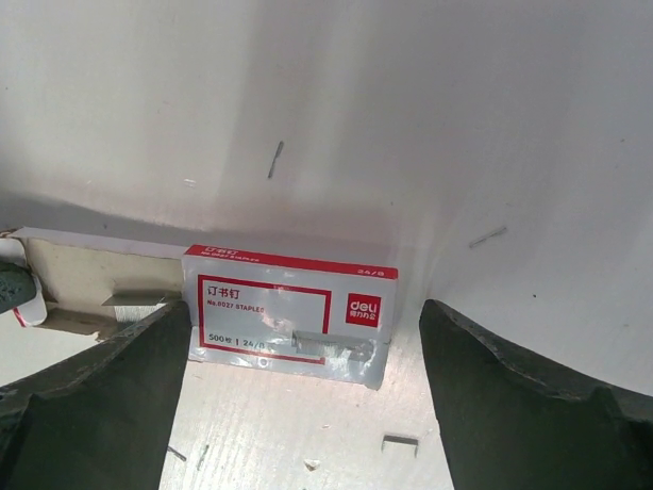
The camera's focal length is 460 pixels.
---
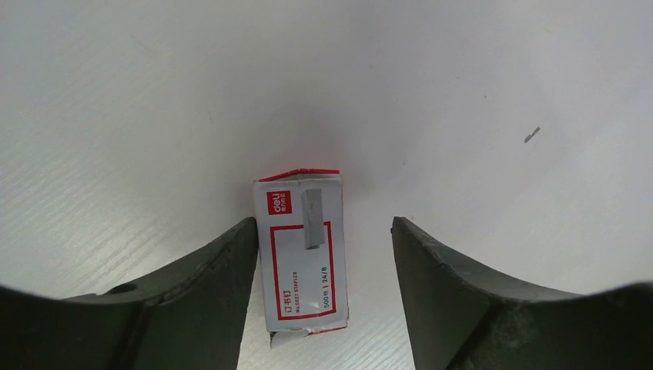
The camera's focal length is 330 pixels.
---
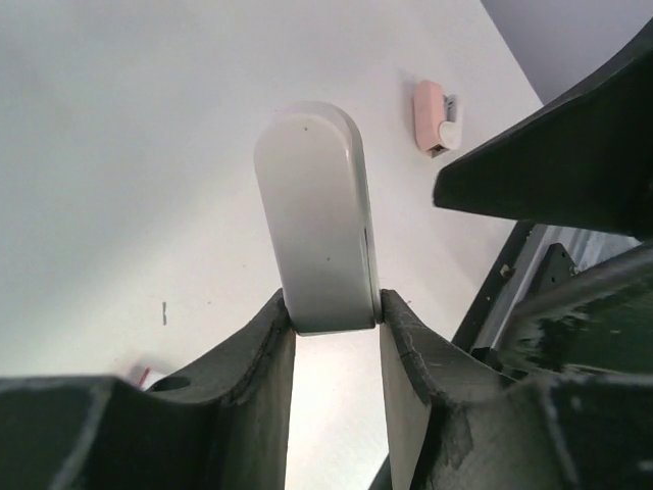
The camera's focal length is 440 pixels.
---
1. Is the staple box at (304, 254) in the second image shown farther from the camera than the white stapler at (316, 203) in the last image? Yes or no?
Yes.
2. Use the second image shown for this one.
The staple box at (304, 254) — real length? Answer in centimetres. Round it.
Roughly 7 cm.
